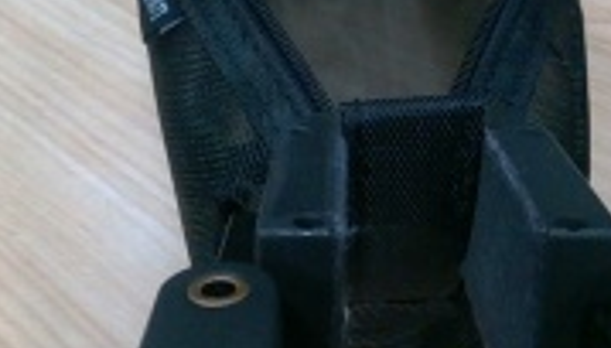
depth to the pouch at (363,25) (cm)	24
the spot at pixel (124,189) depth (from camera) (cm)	20
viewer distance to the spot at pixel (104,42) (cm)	24
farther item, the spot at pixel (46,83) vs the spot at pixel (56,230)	spot at pixel (46,83)
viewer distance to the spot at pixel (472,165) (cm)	10
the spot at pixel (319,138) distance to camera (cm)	9
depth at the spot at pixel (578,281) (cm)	7
